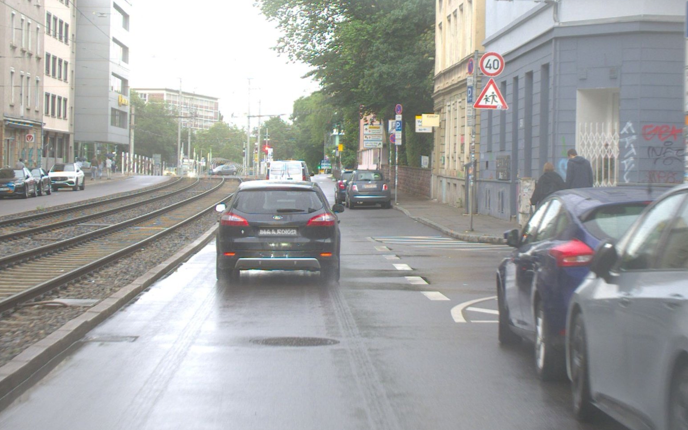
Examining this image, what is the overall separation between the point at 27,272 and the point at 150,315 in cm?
694

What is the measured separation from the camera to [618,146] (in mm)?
34566

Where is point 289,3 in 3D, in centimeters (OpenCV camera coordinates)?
(-259, -1012, 7346)

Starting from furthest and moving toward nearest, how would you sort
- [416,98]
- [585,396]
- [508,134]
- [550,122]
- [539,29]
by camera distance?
[416,98]
[508,134]
[539,29]
[550,122]
[585,396]

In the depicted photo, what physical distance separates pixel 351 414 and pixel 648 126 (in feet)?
79.4

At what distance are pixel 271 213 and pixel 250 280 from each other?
84.1 inches

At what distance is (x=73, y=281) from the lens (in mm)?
22250

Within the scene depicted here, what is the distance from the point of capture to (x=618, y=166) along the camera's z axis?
34.6 metres

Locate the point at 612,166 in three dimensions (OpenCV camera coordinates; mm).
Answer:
(6104, -1090, 34868)

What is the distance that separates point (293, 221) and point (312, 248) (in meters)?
0.46

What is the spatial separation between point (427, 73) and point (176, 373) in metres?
55.2

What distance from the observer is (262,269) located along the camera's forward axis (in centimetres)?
2108

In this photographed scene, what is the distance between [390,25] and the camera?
237 feet

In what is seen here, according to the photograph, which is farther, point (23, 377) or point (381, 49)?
point (381, 49)

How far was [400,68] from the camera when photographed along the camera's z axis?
6668 cm

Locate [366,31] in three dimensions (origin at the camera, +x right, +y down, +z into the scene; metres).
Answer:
(1.07, -8.54, 71.65)

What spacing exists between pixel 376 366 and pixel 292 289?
844cm

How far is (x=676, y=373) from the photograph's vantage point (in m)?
7.44

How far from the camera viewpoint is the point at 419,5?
67.6 m

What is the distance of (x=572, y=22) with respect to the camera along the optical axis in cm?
3489

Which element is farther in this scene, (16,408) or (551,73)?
(551,73)

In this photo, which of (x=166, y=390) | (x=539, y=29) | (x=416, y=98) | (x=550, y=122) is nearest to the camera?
(x=166, y=390)

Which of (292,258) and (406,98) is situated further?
(406,98)
